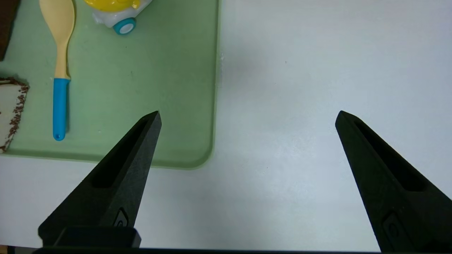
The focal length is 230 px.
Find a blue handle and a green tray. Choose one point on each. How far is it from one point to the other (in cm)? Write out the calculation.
Blue handle: at (60, 82), depth ≈ 27.8 cm
Green tray: at (142, 72), depth ≈ 28.5 cm
Offset across the image ≈ 9.9 cm
Depth offset = 28.5 − 27.8 = 0.7 cm
Straight-line distance = √(offset across the image² + depth offset²) = √(9.9² + 0.7²) = 9.9 cm
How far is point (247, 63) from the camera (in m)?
0.28
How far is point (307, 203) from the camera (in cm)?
29.6
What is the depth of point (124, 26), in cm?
26.0
